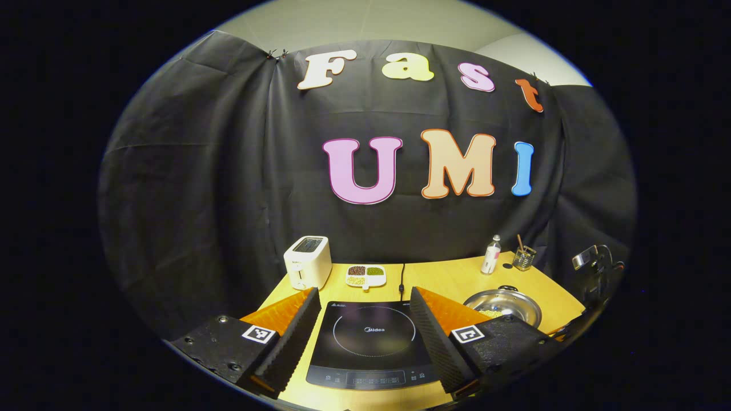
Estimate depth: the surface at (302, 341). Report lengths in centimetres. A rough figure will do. 8 cm
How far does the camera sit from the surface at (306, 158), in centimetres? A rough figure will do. 71 cm
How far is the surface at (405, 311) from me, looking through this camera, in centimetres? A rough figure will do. 41 cm
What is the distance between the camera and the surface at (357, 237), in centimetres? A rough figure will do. 76 cm
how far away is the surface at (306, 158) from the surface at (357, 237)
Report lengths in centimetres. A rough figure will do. 43 cm
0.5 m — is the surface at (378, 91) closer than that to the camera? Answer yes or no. no
